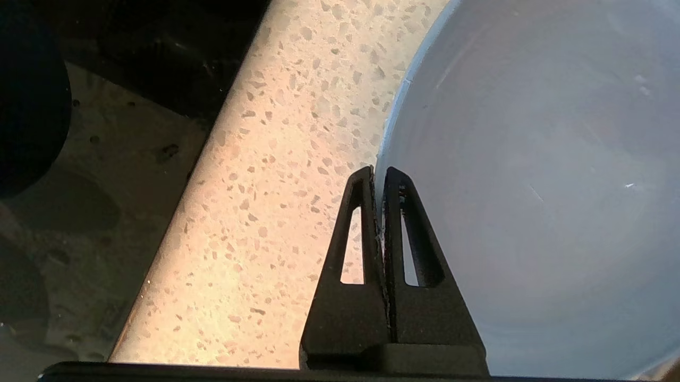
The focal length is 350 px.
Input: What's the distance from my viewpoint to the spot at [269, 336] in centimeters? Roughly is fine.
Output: 17 cm.
